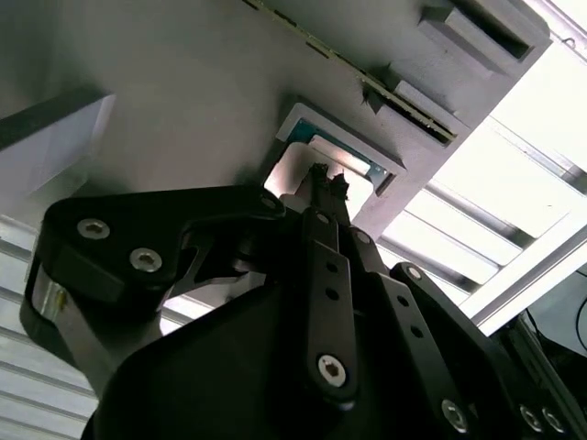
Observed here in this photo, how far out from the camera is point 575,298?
1159mm

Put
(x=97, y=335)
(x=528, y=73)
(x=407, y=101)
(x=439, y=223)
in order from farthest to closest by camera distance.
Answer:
(x=439, y=223) → (x=528, y=73) → (x=407, y=101) → (x=97, y=335)

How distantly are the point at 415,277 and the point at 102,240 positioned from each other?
0.296 feet

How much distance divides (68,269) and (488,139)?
0.174m

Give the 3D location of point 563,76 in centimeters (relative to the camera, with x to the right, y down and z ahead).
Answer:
(11.6, -6.0, 15.3)

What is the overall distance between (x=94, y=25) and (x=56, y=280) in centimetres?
11.7

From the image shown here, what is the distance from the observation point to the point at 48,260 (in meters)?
0.072

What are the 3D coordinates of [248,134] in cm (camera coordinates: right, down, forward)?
(-2.0, -3.8, 16.4)

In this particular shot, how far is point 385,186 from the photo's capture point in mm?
163

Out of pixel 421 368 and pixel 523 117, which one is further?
pixel 523 117

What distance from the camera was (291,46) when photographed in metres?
0.144

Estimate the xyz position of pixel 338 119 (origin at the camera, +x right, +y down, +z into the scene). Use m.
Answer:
(0.021, -0.043, 0.159)

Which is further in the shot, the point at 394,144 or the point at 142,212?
the point at 394,144

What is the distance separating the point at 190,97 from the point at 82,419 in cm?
30.3

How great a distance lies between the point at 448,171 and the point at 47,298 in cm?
16.9

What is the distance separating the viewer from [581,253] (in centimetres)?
20.1

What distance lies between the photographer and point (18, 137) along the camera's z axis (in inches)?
4.32

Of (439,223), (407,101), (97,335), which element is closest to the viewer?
(97,335)

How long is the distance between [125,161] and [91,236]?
111 millimetres

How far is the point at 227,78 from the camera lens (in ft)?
0.497

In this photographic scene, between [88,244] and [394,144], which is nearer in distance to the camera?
[88,244]

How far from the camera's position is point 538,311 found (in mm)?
1196

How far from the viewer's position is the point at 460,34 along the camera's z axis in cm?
11.9
